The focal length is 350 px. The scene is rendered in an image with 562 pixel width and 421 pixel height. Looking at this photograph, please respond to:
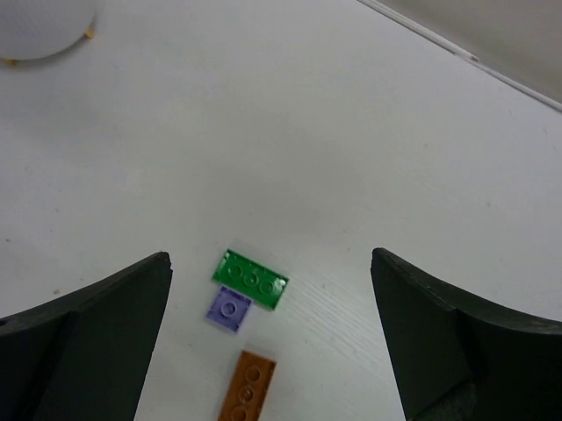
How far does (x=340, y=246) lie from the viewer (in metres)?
0.344

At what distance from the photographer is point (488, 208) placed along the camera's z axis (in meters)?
0.372

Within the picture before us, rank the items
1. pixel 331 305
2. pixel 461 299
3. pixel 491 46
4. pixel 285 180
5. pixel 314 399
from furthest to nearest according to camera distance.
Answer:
1. pixel 491 46
2. pixel 285 180
3. pixel 331 305
4. pixel 314 399
5. pixel 461 299

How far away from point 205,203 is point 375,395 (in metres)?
0.235

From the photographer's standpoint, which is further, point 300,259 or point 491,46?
point 491,46

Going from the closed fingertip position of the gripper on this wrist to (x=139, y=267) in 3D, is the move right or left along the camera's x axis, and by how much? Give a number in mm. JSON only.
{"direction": "left", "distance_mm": 44}

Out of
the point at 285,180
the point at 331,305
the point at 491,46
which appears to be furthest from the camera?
the point at 491,46

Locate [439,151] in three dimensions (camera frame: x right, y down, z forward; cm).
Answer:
(17.7, -7.0, 39.1)

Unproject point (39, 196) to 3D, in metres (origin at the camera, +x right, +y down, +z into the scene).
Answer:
(-0.237, -0.016, 0.335)

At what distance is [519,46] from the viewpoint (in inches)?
17.04

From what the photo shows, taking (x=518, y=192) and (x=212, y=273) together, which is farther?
(x=518, y=192)

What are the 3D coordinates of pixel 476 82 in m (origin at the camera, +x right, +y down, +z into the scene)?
(0.243, -0.163, 0.430)

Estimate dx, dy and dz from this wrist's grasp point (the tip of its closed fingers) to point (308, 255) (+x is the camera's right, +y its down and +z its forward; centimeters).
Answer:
(3.0, 2.2, 18.9)

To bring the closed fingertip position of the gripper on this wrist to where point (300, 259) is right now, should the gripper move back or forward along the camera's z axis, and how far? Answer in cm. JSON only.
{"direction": "forward", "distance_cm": 18.7}

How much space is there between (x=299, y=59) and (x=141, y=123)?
0.200 meters

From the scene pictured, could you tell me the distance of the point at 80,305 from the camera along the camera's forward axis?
0.087 m

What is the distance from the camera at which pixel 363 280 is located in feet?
1.097

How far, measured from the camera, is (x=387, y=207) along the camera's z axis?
362 mm

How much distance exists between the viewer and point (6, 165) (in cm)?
34.3

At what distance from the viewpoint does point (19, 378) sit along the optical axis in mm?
64

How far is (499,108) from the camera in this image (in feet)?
1.377

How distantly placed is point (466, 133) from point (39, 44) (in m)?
0.480

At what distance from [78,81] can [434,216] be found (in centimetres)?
41.5

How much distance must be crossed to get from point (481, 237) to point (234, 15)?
39.1 centimetres

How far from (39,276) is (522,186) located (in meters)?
0.501

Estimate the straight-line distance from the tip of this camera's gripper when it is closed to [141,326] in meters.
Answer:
0.057

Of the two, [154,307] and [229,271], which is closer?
[154,307]
